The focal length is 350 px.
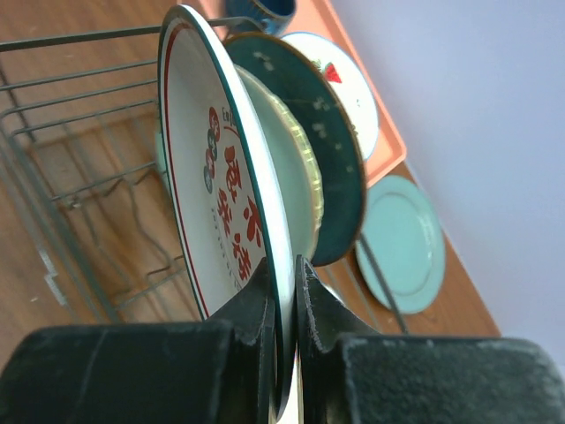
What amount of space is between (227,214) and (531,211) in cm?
53.1

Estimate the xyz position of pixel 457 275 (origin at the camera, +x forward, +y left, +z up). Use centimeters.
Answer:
(65.3, -31.8, -10.9)

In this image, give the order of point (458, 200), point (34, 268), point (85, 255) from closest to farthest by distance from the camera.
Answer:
point (34, 268) < point (85, 255) < point (458, 200)

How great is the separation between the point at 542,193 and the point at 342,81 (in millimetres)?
340

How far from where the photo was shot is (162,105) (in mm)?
220

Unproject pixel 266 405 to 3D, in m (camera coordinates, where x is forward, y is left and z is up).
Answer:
(0.070, 0.005, -0.038)

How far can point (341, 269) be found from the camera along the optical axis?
49.1cm

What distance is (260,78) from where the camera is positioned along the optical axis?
0.925ft

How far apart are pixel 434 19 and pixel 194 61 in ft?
1.423

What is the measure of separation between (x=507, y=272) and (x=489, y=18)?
42.2cm

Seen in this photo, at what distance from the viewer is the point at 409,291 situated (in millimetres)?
549

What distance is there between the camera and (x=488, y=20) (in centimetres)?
43.4

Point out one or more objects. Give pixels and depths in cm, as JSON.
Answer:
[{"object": "dark teal plate", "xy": [331, 150], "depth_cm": 26.9}]

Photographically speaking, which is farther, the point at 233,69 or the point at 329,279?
the point at 329,279

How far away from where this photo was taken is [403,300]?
530 millimetres

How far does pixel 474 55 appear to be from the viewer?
1.524 feet

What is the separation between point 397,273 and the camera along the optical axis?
0.544 meters

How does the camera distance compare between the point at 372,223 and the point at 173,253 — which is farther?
the point at 372,223
